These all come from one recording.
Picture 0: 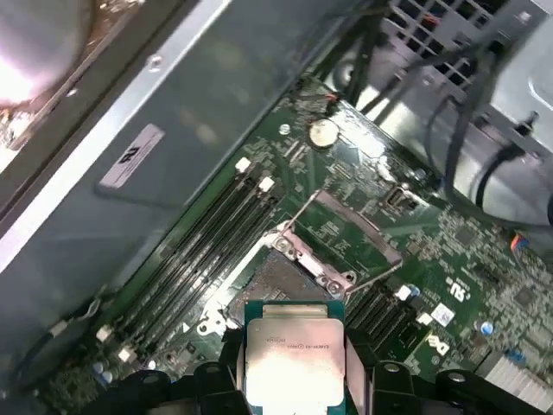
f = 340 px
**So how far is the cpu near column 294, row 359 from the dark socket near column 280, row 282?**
About 3.6 in.

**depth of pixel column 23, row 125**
About 10.6 in.

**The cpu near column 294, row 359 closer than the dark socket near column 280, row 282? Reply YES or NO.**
YES.

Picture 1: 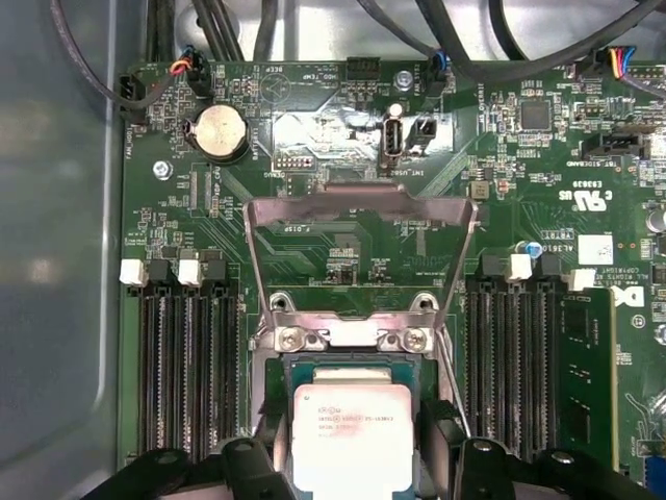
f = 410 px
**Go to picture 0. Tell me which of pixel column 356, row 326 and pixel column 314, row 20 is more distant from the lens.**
Pixel column 356, row 326.

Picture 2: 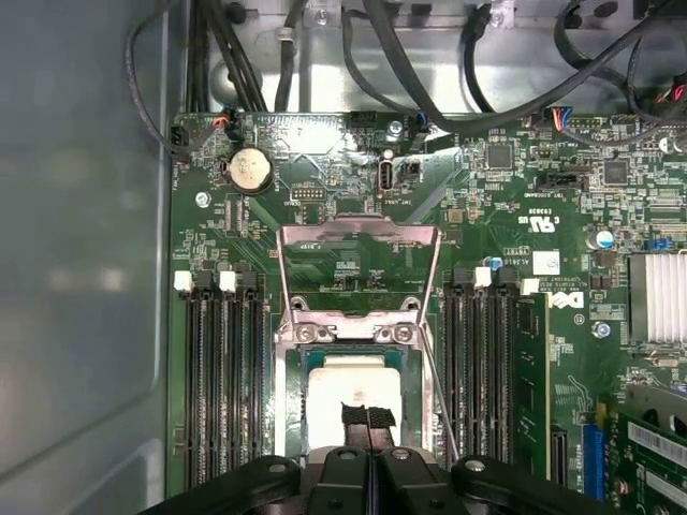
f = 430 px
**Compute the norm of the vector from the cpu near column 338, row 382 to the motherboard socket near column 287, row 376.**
About 1.0 in.

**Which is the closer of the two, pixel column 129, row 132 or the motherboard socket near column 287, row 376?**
Pixel column 129, row 132.

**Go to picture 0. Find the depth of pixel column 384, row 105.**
About 10.3 in.

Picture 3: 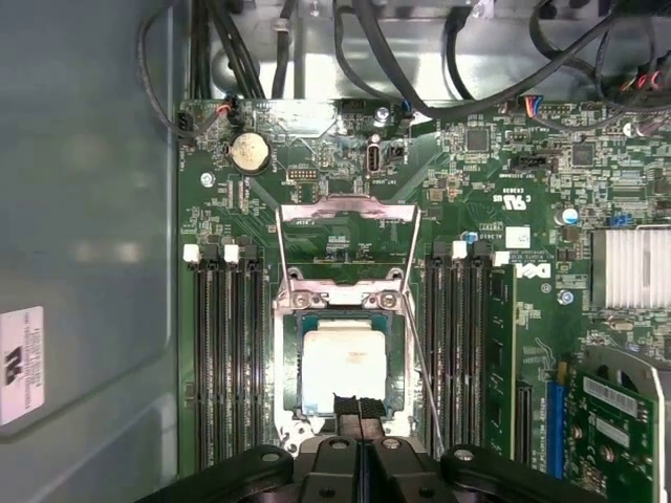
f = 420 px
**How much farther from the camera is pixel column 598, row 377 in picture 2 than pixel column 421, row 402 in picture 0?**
4.1 in.

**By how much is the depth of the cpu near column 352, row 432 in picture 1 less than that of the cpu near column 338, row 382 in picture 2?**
1.9 in.

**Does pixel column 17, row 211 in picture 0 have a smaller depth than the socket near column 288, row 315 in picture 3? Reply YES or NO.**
YES.

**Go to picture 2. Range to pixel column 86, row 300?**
About 5.7 in.

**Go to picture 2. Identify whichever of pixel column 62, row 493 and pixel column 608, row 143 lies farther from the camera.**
Pixel column 608, row 143.

